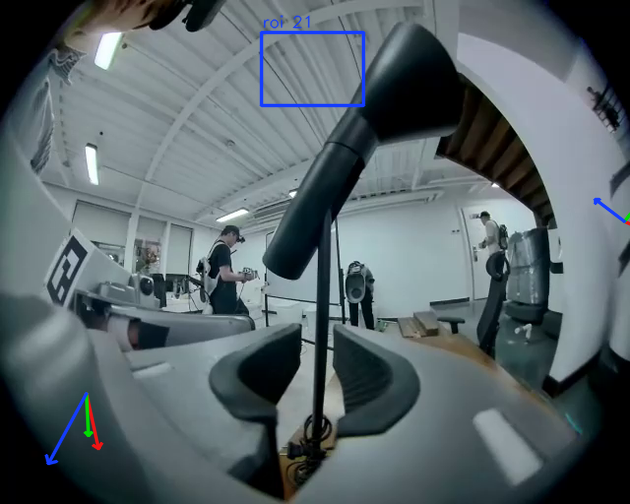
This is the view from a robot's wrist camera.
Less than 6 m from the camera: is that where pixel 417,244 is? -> yes
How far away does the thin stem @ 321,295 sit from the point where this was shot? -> 0.12 m
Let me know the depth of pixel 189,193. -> 2.64 m
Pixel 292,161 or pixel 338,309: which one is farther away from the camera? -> pixel 338,309
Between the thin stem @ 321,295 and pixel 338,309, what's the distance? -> 3.44 m
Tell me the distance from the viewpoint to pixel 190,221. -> 3.78 m
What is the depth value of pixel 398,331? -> 2.28 m
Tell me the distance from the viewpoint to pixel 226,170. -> 2.24 m
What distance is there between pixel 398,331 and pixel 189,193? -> 5.15 m
